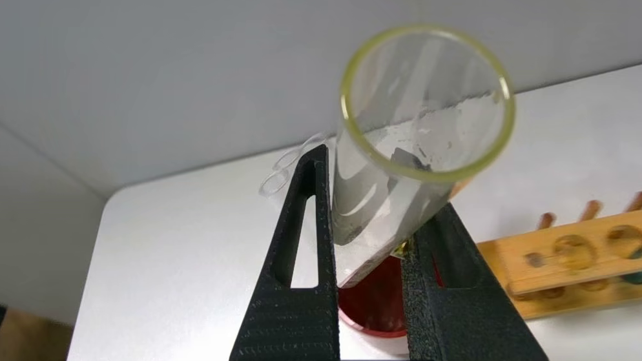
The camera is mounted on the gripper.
- sensor-to-pixel (326, 103) distance: 16.5in.
- pixel (3, 148) camera range: 17.4in.
- sensor-to-pixel (611, 321) distance: 11.8in.
- depth to pixel (157, 345): 15.4in.
- proximity winner pixel (157, 195) vs pixel (147, 305): Pixel (147, 305).
- depth at pixel (139, 311): 16.3in.
